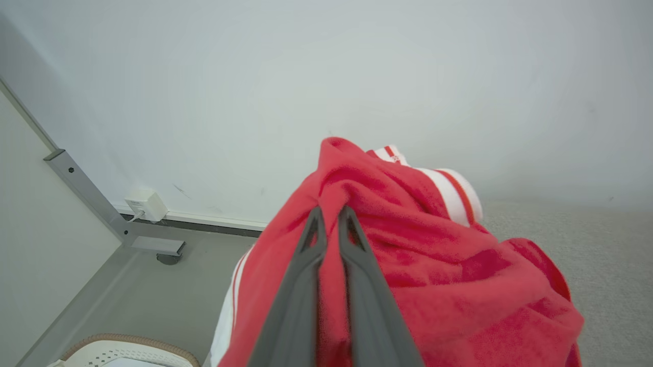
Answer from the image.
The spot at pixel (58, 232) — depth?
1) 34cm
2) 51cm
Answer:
2)
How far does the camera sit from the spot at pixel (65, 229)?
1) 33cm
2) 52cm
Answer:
2)
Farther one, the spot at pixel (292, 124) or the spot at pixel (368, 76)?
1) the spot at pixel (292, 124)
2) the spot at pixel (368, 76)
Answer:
1)
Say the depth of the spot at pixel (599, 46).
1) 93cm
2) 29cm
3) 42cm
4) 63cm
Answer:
2)
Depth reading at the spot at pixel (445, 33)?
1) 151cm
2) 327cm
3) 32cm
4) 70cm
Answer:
3)
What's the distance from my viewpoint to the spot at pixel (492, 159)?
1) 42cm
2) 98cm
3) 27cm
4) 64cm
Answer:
1)
